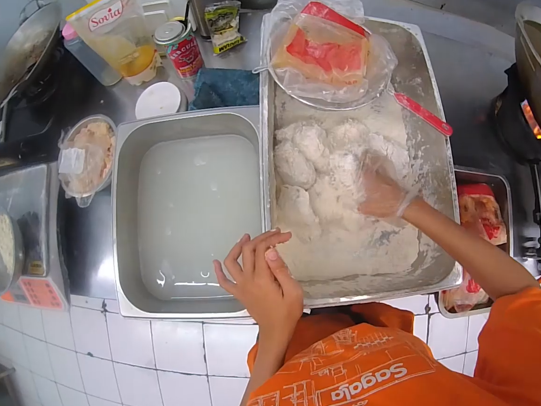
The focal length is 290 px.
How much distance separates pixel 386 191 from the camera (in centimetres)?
40.9

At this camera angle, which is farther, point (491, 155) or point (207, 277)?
point (491, 155)

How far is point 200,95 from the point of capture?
573 millimetres

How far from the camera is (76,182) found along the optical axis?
493 mm

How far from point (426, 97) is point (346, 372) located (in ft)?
1.61

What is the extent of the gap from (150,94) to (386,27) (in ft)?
1.72

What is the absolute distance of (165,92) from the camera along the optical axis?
1.838ft

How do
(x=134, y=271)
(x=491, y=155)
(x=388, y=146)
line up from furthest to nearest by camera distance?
(x=491, y=155), (x=388, y=146), (x=134, y=271)

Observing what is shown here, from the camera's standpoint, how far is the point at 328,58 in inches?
17.26

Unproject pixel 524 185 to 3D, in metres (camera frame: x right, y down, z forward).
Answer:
(0.689, -0.061, 0.559)

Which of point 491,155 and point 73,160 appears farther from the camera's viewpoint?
point 491,155

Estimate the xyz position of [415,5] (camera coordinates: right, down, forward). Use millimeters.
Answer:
(438, -655, 681)

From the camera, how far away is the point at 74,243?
0.55 m

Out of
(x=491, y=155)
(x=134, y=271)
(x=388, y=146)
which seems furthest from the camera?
(x=491, y=155)

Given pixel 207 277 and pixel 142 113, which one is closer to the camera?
pixel 207 277

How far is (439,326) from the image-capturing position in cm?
128.2

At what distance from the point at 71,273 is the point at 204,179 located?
409 mm

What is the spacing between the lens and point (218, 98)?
576 millimetres

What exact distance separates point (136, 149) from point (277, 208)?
0.28 m

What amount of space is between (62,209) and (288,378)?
577 mm

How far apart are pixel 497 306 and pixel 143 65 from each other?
0.80m

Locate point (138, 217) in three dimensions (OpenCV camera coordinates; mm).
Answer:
(-245, 25, 492)

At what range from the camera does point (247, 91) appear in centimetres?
59.4
